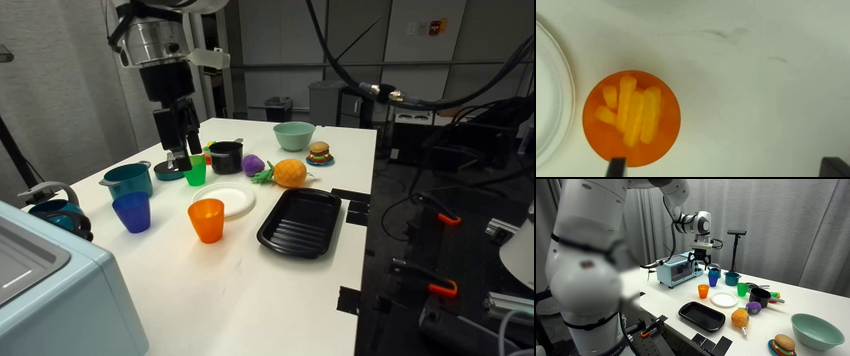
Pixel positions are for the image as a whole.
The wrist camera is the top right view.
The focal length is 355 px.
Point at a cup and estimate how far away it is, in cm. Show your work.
Location: (603, 136)
Edges: (584, 104), (678, 130)
Size in pixels = √((678 − 584)² + (130 − 104)²) = 98 px
Actual size ≈ 8.4 cm
Depth = focal length × actual size ÷ size in pixels = 355 × 8.4 ÷ 98 = 30.4 cm
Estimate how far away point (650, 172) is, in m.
0.38
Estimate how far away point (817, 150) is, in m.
0.39
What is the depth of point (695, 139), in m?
0.37
